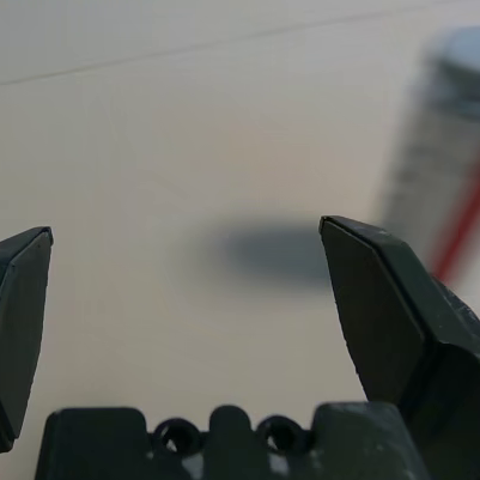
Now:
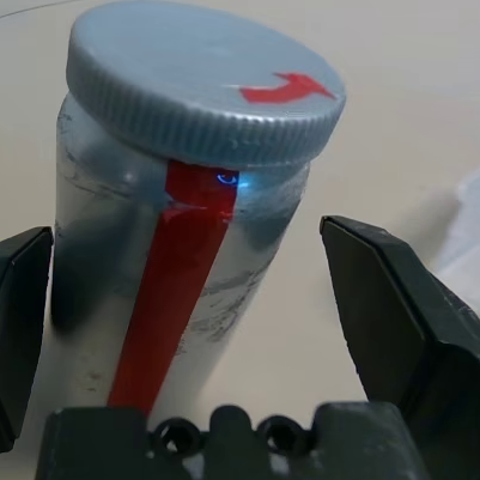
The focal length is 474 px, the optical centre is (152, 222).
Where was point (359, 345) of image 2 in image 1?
on the gripper
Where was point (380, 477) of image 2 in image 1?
on the gripper
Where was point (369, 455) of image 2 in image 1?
on the gripper
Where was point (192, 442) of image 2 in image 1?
on the gripper
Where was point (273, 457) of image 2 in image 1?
on the gripper
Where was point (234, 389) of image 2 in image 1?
out of view
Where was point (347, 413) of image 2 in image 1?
on the gripper
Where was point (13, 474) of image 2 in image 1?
hidden
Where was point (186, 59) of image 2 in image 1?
out of view
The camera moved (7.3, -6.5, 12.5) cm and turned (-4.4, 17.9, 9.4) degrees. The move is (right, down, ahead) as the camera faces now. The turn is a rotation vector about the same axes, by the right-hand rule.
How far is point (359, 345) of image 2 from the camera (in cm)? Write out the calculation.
Match in image 1: it moves with the camera, so can't triangulate
Depth by eye: about 10.1 cm
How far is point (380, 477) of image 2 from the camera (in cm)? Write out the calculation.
Match in image 1: it moves with the camera, so can't triangulate
Depth by eye: about 5.5 cm
